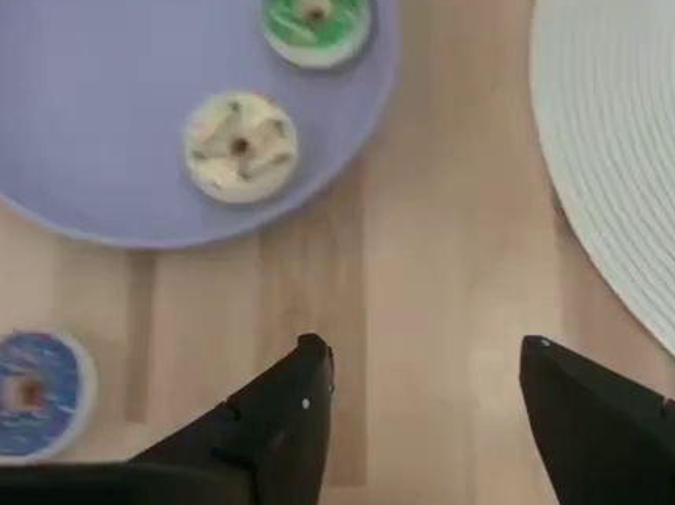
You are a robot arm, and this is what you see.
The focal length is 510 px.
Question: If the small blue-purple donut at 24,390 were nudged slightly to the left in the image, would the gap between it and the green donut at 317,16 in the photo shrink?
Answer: No.

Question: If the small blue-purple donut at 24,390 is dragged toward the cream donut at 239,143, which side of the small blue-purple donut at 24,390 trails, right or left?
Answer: Left.

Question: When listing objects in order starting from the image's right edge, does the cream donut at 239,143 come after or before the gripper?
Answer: After.

